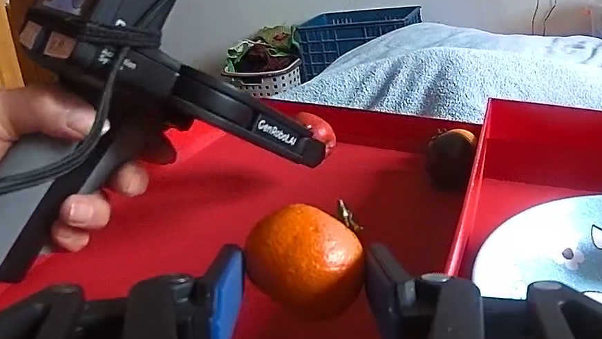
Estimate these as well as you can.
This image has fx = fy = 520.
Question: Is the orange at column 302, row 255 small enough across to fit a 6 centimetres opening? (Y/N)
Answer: Y.

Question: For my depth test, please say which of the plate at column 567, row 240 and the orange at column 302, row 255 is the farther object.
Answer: The plate.

